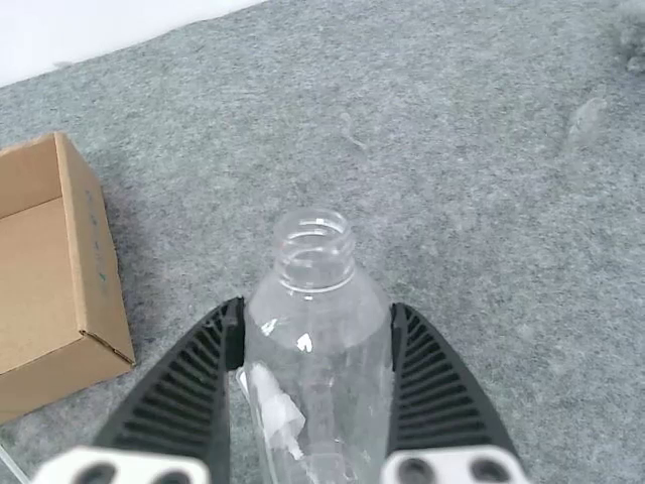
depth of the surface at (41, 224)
34 cm, roughly.
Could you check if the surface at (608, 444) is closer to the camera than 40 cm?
Yes
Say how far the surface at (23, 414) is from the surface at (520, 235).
I'd say 34 cm.
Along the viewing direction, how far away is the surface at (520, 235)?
33 cm, roughly.
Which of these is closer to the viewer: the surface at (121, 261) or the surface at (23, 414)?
Should be the surface at (23, 414).
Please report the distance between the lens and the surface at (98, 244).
The camera is 30 cm from the surface at (98, 244).
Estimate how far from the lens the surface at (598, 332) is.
Its depth is about 28 cm.
